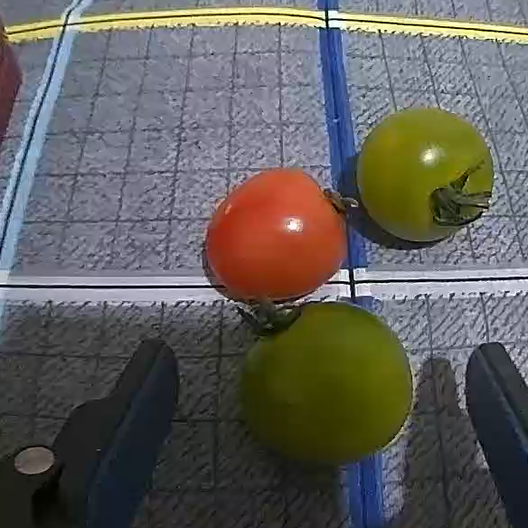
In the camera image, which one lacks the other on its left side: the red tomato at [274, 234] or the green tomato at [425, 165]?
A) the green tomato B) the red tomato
B
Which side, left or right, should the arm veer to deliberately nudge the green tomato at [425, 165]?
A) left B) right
B
